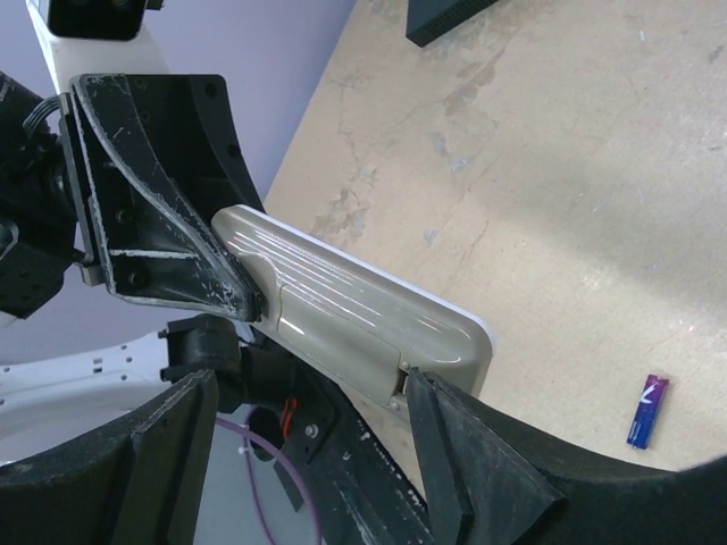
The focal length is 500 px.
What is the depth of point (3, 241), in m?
0.30
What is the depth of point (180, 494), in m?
0.11
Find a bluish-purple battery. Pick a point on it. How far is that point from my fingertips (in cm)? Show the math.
Where the fingertips would meet: at (312, 367), depth ≈ 14.8 cm
Bluish-purple battery: at (656, 385), depth ≈ 28.0 cm
Ahead = object depth − fingertip depth = 28.0 − 14.8 = 13.2 cm
Right of the fingertips ≈ 19.5 cm
Down from the fingertips ≈ 3.5 cm
Total distance = √(ahead² + right² + down²) = √(13.2² + 19.5² + 3.5²) = 23.8 cm
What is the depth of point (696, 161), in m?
0.30
